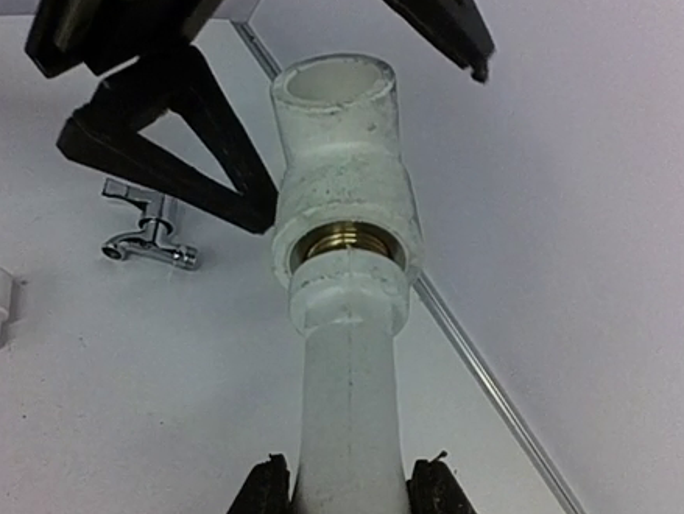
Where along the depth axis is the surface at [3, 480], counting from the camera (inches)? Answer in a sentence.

The surface at [3, 480] is at a depth of 10.7 inches.

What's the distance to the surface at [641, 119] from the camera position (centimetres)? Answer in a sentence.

The z-distance from the camera to the surface at [641, 119] is 42.6 centimetres.

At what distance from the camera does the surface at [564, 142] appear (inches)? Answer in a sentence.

The range from the camera to the surface at [564, 142] is 19.0 inches.

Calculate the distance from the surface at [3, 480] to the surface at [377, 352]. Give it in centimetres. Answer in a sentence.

Measured point to point, the surface at [3, 480] and the surface at [377, 352] are 30.4 centimetres apart.

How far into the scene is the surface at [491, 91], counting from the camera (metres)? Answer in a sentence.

The depth of the surface at [491, 91] is 0.526 metres.

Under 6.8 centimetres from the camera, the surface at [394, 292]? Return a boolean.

False

